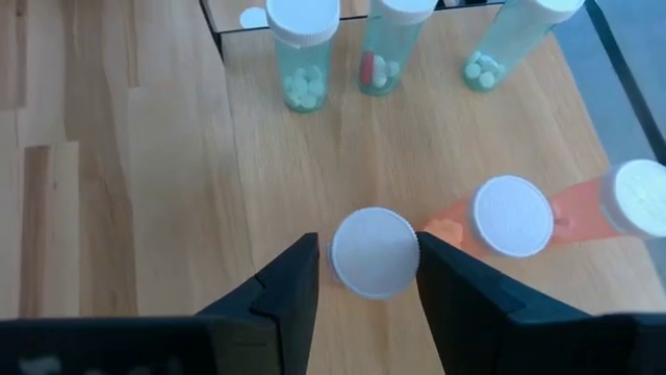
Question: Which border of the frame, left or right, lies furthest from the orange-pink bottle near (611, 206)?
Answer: left

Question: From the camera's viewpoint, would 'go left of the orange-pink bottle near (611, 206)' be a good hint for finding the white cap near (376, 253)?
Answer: yes

